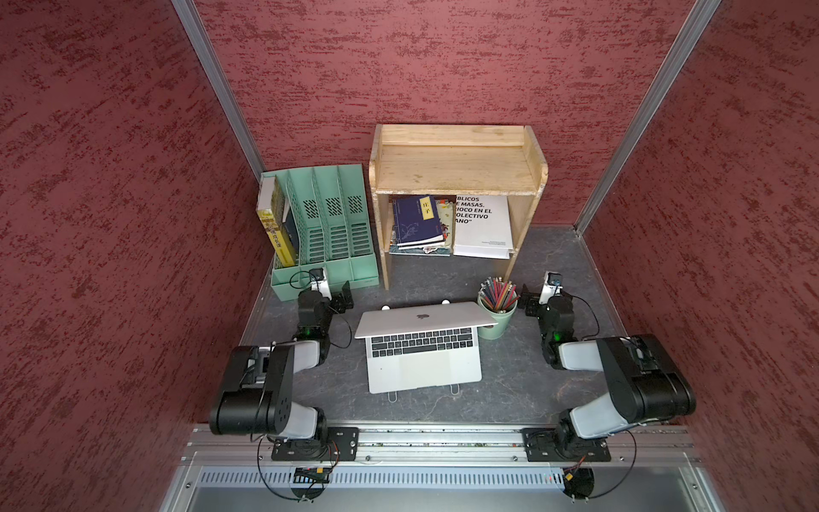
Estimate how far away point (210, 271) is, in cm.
82.9
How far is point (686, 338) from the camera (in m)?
0.781
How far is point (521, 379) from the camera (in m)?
0.861
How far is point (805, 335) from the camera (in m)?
0.539
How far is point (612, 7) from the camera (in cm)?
72.4
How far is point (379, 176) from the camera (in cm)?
74.1
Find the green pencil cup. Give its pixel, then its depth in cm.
(488, 332), 91.6 cm
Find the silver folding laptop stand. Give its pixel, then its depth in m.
(392, 397), 0.815 m
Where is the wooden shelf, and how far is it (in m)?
(405, 159), 0.790 m
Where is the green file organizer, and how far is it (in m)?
(330, 207), 1.173 m
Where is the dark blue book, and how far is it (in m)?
(416, 220), 0.908 m
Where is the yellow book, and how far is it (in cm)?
(270, 205), 91.0 cm
